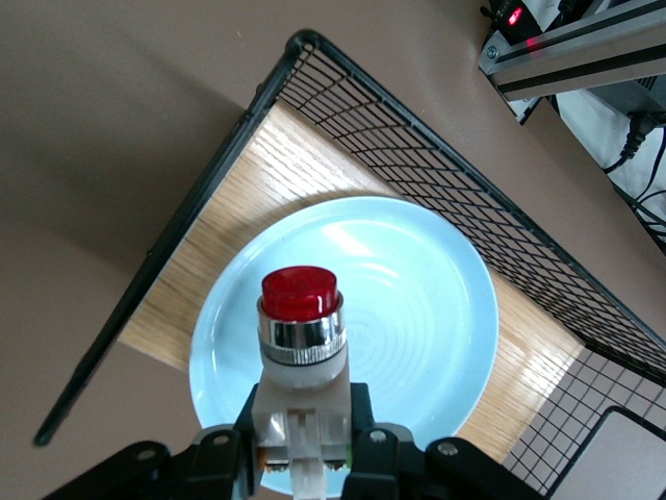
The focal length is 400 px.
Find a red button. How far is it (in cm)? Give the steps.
Position in the image: (300, 314)
Edges: (262, 294), (340, 294)
Span in pixels = 340 - 262 = 78 px
Physical span ≈ 2.4 cm
Depth = focal length * physical span / span in pixels = 400 * 2.4 / 78 = 12.3 cm
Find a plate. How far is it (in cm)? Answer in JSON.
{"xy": [427, 302], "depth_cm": 25.6}
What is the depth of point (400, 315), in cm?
25.5
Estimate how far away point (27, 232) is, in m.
0.33
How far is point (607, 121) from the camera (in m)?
0.46
